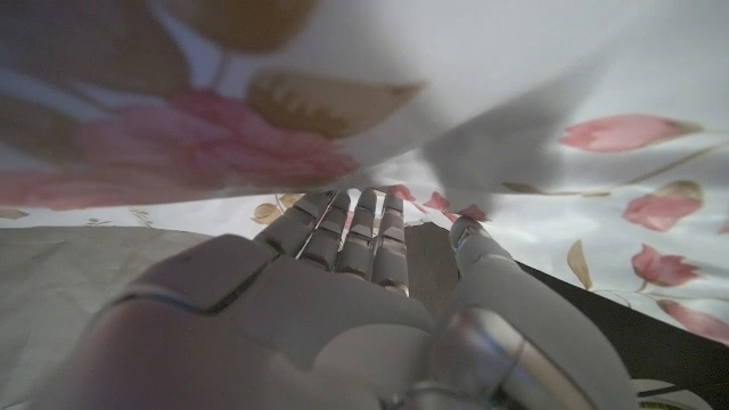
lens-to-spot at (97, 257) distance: 15.2 in
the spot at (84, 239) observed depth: 15.0 in
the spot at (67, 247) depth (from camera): 14.3 in
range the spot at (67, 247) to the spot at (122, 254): 2.4 in
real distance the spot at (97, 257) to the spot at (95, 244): 0.8 in
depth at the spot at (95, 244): 15.3 in
